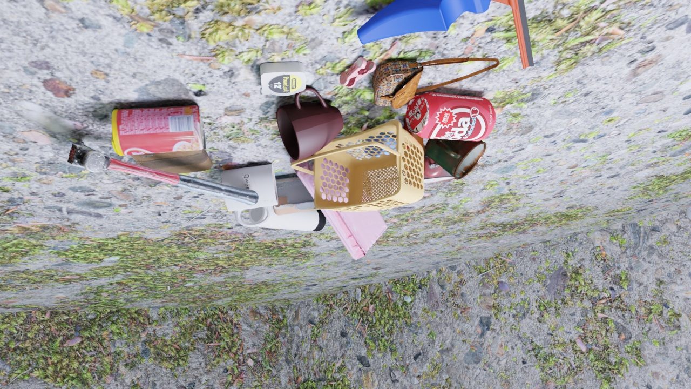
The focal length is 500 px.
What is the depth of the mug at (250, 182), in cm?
99.0
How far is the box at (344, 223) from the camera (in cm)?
97.7
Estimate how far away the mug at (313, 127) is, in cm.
77.0
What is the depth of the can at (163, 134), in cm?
72.4
